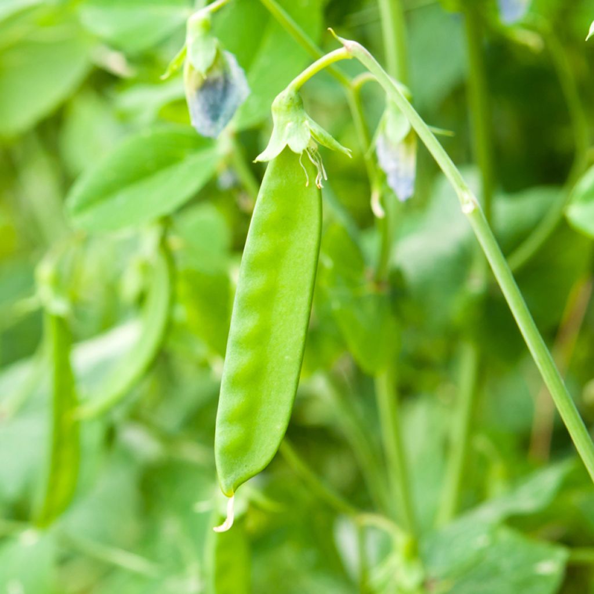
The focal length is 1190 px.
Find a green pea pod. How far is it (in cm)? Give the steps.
Location: (269, 322)
Edge pixels: (231, 495), (297, 155)
Apparent size = sqrt((297 - 231)^2 + (495 - 155)^2) = 346 px
Real size: about 7.1 cm
Distance = focal length * real size / apparent size = 1190 * 7.1 / 346 = 24.4 cm
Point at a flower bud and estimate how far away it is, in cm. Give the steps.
Location: (211, 79)
Edge pixels: (200, 11), (219, 133)
Apparent size = sqrt((219 - 200)^2 + (133 - 11)^2) = 123 px
Real size: about 2.8 cm
Distance = focal length * real size / apparent size = 1190 * 2.8 / 123 = 27.1 cm
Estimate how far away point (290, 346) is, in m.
0.244
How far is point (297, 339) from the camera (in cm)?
24.3
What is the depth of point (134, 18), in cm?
34.9
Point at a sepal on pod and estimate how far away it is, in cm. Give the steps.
Location: (298, 133)
Edge pixels: (273, 101), (326, 178)
Apparent size = sqrt((326 - 273)^2 + (178 - 101)^2) = 93 px
Real size: about 1.9 cm
Distance = focal length * real size / apparent size = 1190 * 1.9 / 93 = 24.3 cm
